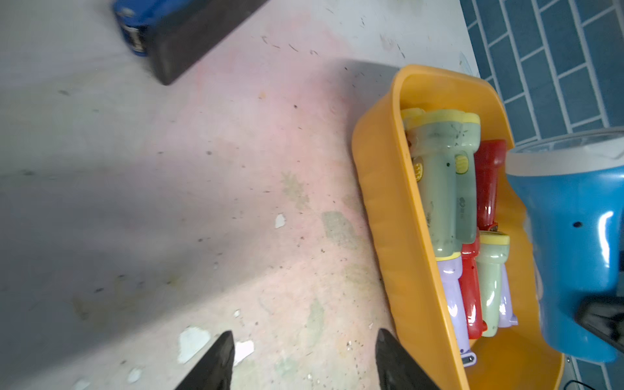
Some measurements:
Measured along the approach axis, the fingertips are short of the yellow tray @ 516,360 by 4 in.
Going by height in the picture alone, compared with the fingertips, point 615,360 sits lower.
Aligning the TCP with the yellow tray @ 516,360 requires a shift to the right.
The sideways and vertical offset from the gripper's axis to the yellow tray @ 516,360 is 11 in to the right and 8 in down.
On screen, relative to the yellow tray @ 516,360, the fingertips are higher.
